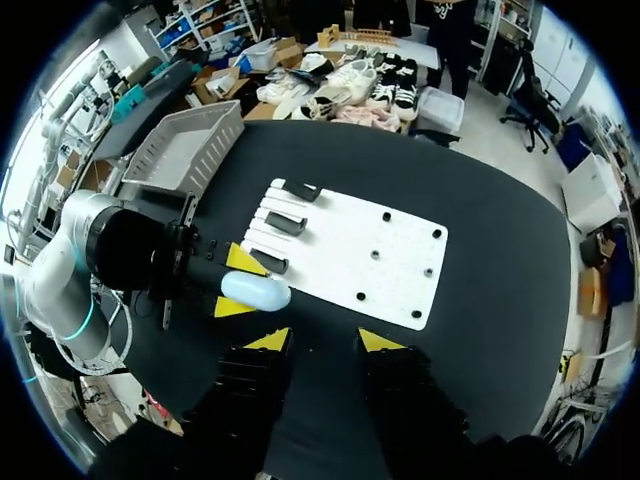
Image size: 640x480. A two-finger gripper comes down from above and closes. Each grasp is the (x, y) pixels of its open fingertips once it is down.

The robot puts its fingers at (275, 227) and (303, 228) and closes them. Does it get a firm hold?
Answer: No

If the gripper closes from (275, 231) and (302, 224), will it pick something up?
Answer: No

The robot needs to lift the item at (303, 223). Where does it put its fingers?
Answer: [[283, 241], [294, 215]]

